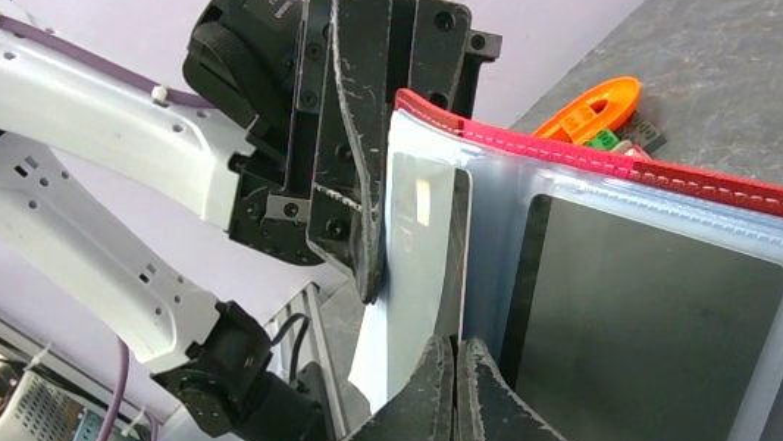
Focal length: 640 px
Operator: If you extend the line from the pale blue sleeve near (410, 288) through the grey credit card near (647, 327) beyond the grey credit card near (647, 327), does it keep heading right or left horizontally?
Robot: right
Operator: Which side of the grey credit card near (647, 327), left or right as the camera sees it, would you poke so that it slides closer to the pale blue sleeve near (410, 288)?
Robot: right
